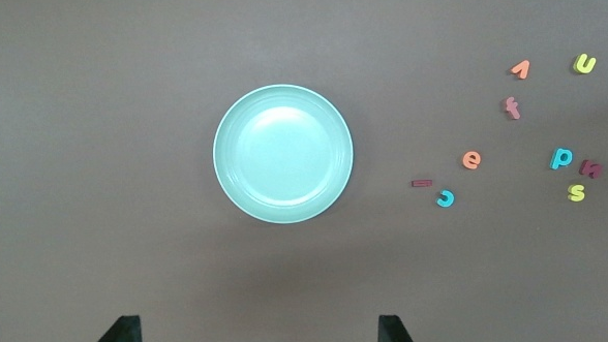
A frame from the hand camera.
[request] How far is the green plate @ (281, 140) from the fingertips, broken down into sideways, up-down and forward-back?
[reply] Right: 3 mm; up: 73 mm; forward: 426 mm
